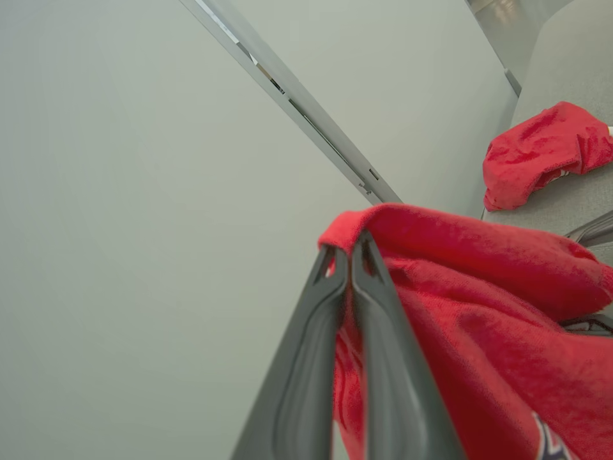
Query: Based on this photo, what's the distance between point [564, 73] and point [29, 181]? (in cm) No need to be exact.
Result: Roughly 93 centimetres.
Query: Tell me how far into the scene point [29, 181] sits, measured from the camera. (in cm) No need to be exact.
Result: I'd estimate 39 centimetres.
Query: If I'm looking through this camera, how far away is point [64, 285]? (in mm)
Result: Somewhere near 394 millimetres.
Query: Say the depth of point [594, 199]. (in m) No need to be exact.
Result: The depth is 0.38 metres.
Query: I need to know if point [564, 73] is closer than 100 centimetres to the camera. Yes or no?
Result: Yes.
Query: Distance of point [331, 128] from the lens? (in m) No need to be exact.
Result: Close to 0.68 metres.
